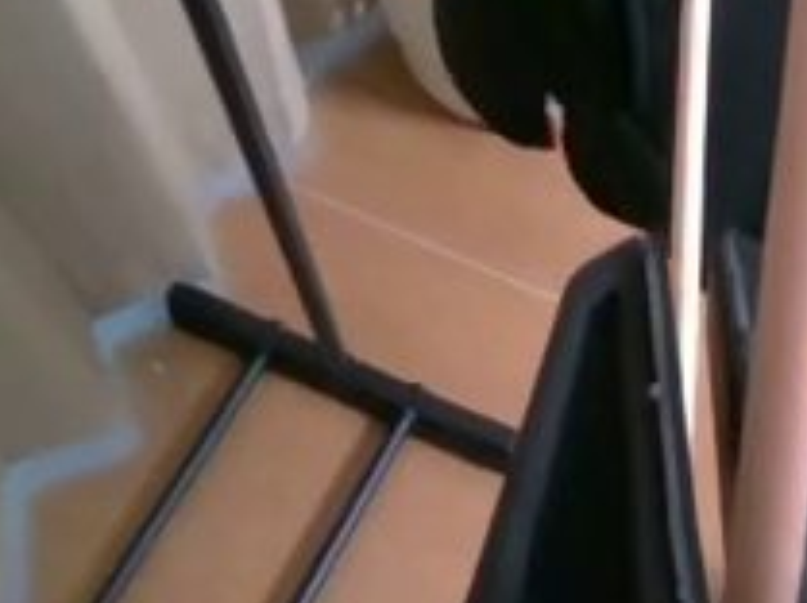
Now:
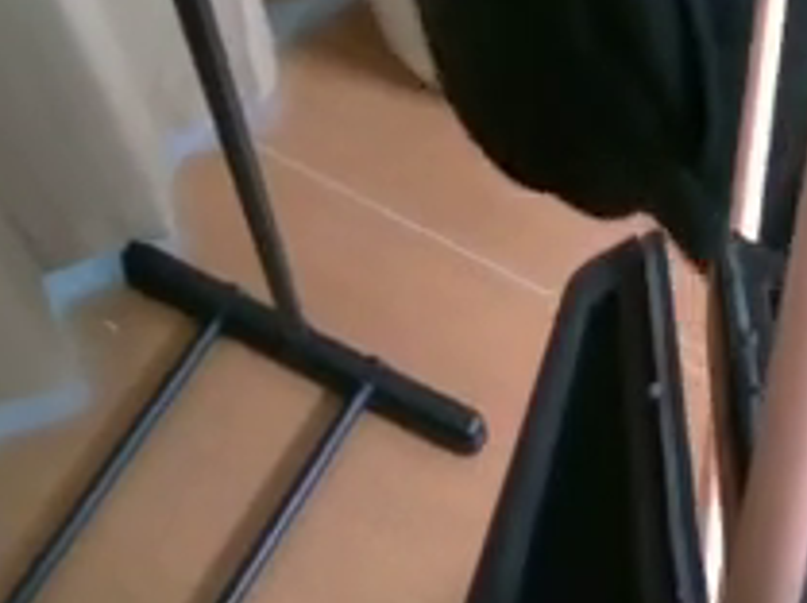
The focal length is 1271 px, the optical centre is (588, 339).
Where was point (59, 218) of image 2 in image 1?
[103, 260]
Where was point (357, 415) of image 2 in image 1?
[401, 442]
